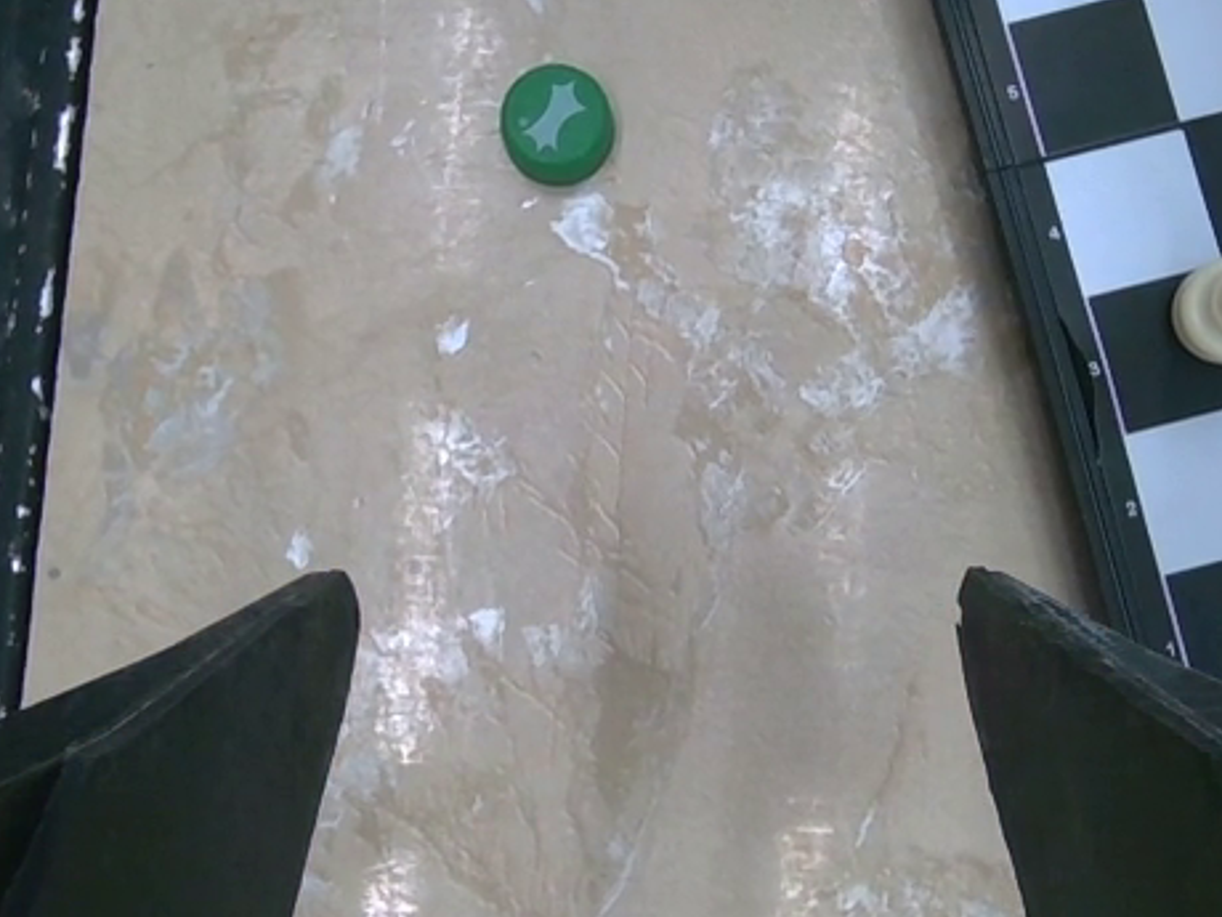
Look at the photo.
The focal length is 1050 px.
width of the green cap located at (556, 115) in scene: 3cm
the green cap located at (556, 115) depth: 27cm
